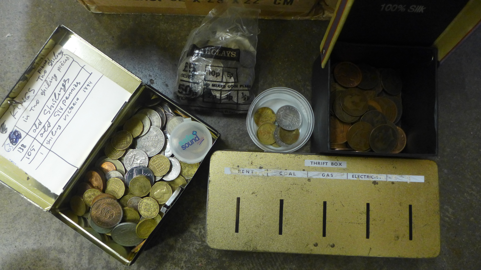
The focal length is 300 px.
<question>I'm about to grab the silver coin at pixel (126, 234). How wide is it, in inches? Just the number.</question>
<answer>1.2</answer>
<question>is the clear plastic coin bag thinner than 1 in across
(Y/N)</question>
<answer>N</answer>
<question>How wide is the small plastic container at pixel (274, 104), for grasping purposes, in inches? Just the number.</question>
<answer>2.6</answer>
